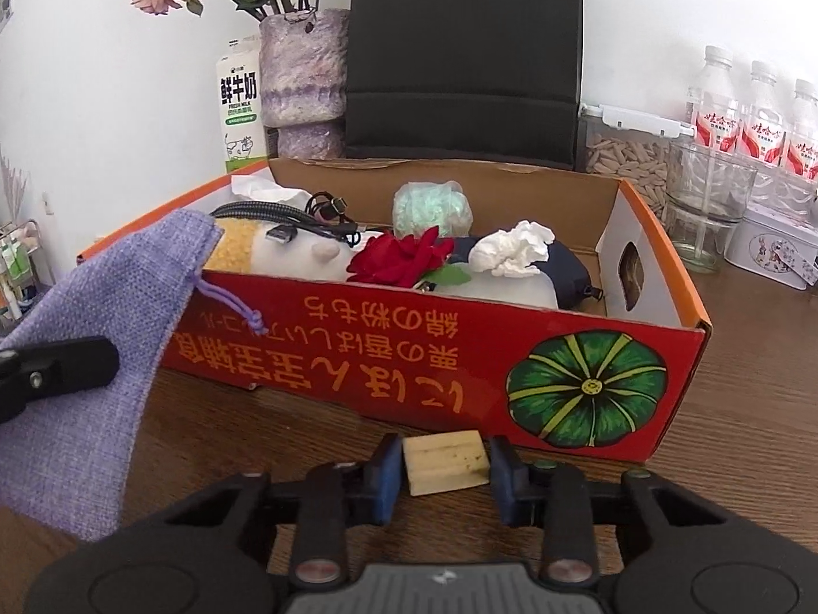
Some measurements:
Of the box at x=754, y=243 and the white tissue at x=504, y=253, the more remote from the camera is the box.
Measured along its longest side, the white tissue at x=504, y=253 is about 3.5 centimetres.
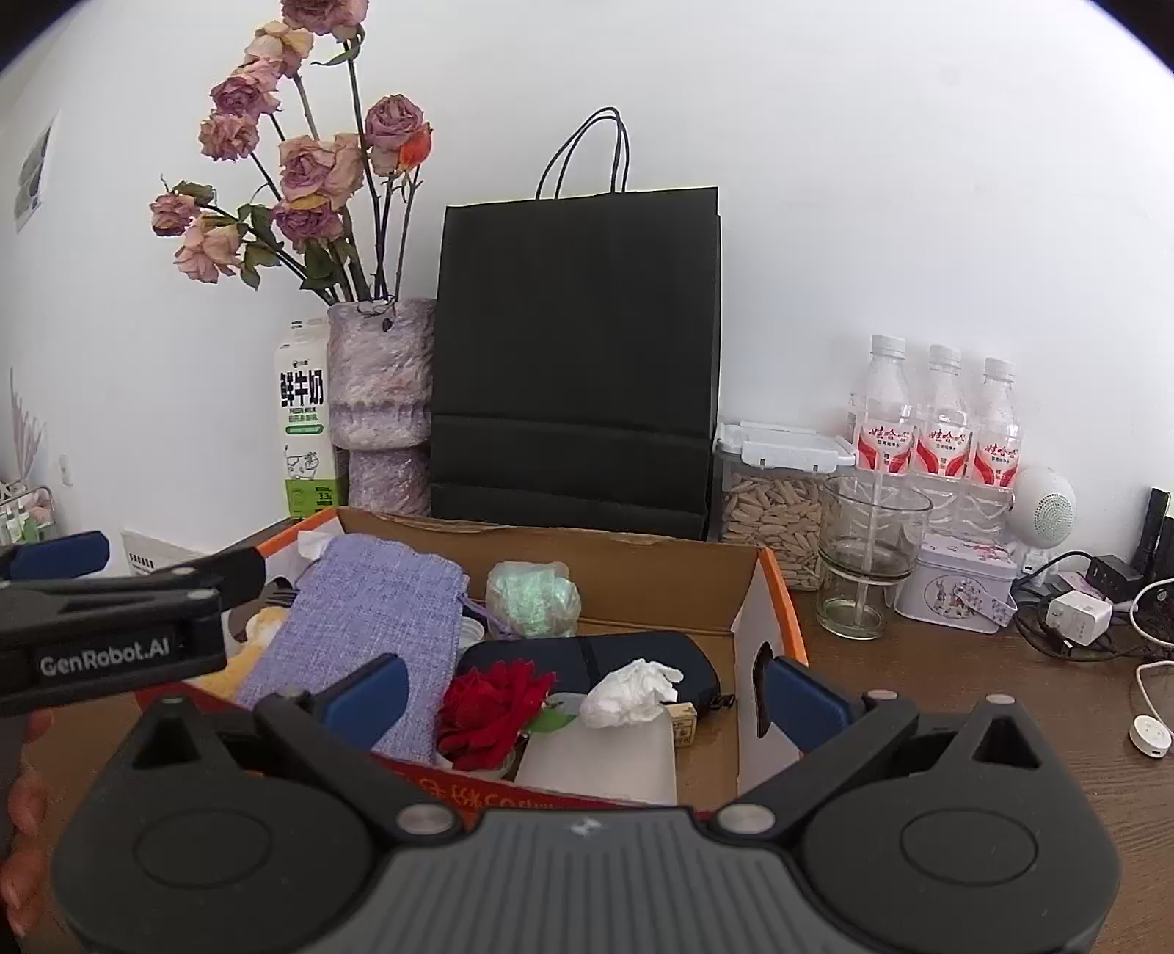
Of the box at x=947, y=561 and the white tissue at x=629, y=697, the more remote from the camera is the box.
